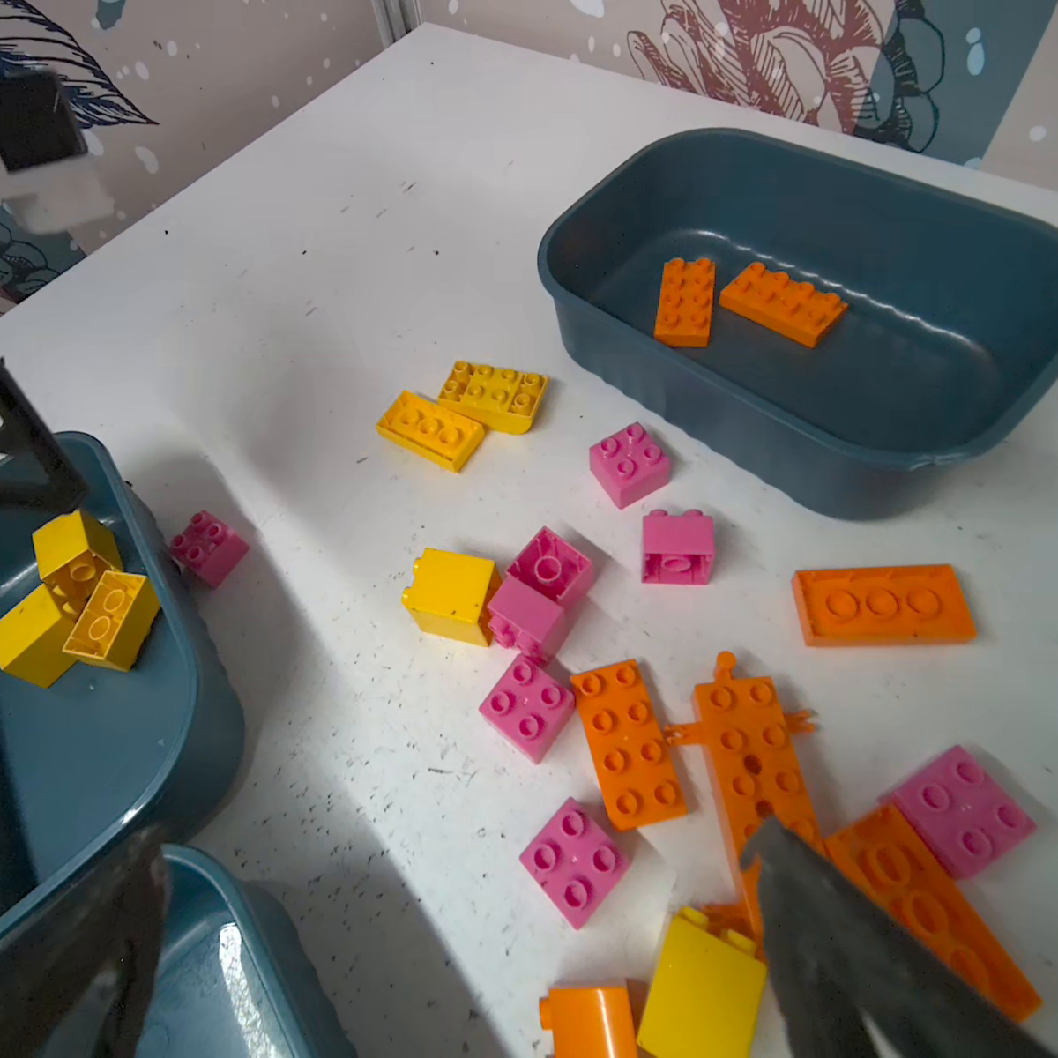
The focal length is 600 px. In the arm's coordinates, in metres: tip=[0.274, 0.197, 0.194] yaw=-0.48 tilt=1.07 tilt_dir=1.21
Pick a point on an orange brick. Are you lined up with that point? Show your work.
Orange brick: at (898, 604)
Where the gripper would land, going straight down: (552, 910)
Error right in the picture ≈ 0.162 m
Error up in the picture ≈ 0.103 m
Picture right, in the arm's axes = (cos(yaw), sin(yaw)) = (cos(-0.48), sin(-0.48)) = (0.887, -0.462)
Picture up, in the arm's axes = (-sin(yaw), cos(yaw)) = (0.462, 0.887)
Move = error right * picture right + error up * picture up = 0.162 * (0.887, -0.462) + 0.103 * (0.462, 0.887) = (0.191, 0.017) m
Goal = tip + move = (0.274, 0.197) + (0.191, 0.017) = (0.465, 0.214) m
Length of the move = sqrt(0.191^2 + 0.017^2) = 0.192 m
Lined up (within 0.02 m)? 0.192 >= 0.02, so no
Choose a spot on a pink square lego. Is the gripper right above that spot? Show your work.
Pink square lego: at (575, 861)
Where the gripper would land, going straight down: (552, 910)
Error right in the picture ≈ 0.012 m
Error up in the picture ≈ 0.014 m
Picture right, in the arm's axes = (cos(yaw), sin(yaw)) = (cos(-0.48), sin(-0.48)) = (0.887, -0.462)
Picture up, in the arm's axes = (-sin(yaw), cos(yaw)) = (0.462, 0.887)
Move = error right * picture right + error up * picture up = 0.012 * (0.887, -0.462) + 0.014 * (0.462, 0.887) = (0.017, 0.007) m
Goal = tip + move = (0.274, 0.197) + (0.017, 0.007) = (0.291, 0.204) m
Length of the move = sqrt(0.017^2 + 0.007^2) = 0.018 m
Lined up (within 0.02 m)? 0.018 < 0.02, so yes
